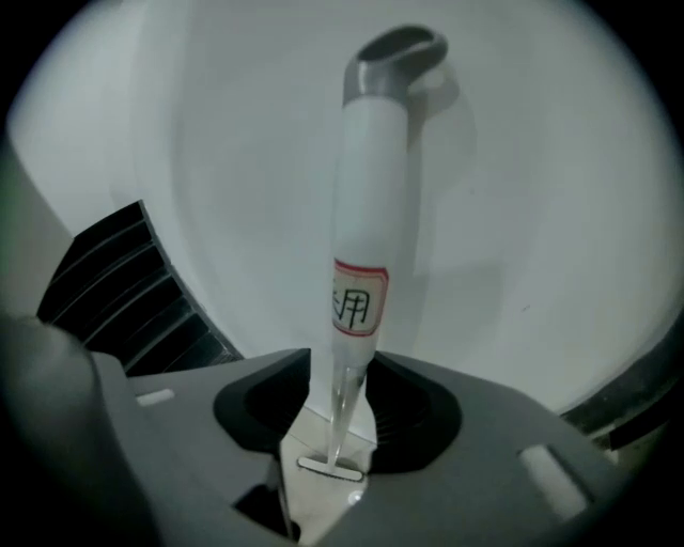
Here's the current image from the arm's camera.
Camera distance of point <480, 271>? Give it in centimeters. around 7 centimeters
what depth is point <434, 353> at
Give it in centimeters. around 10 centimeters
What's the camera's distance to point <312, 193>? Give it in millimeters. around 89 millimeters
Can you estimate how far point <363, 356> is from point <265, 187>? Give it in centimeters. around 12 centimeters
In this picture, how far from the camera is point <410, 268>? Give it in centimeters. around 8 centimeters
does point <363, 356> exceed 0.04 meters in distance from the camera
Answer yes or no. yes
